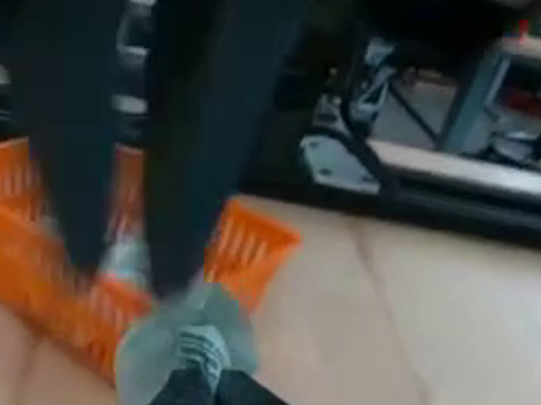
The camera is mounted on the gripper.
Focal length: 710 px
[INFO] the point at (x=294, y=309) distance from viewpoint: 39.9 centimetres
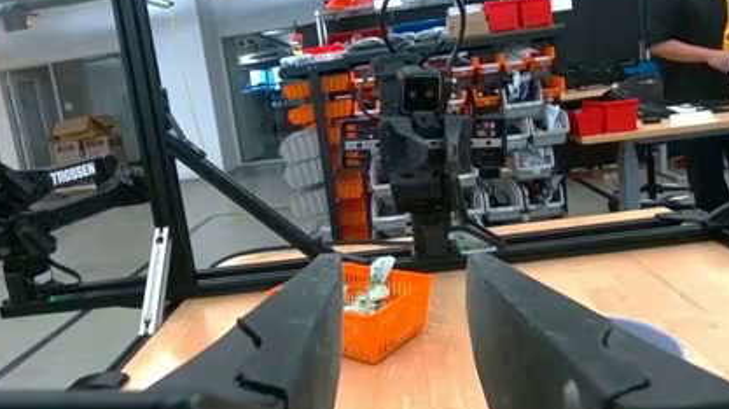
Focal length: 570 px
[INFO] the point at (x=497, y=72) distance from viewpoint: 221.5 centimetres
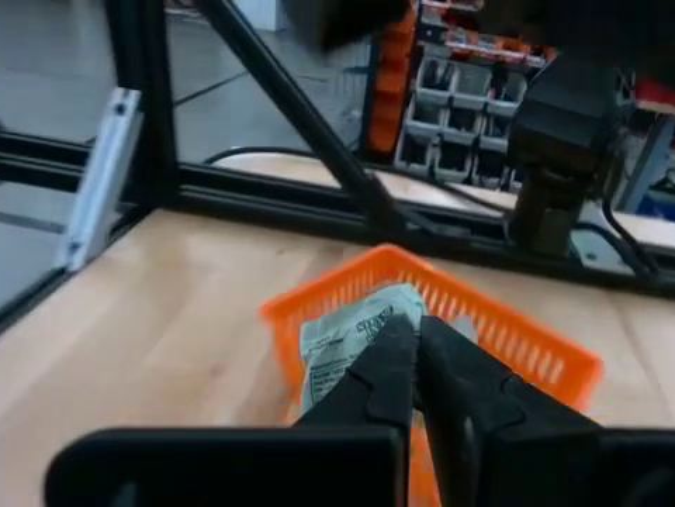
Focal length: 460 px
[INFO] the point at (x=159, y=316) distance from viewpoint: 31.4 centimetres
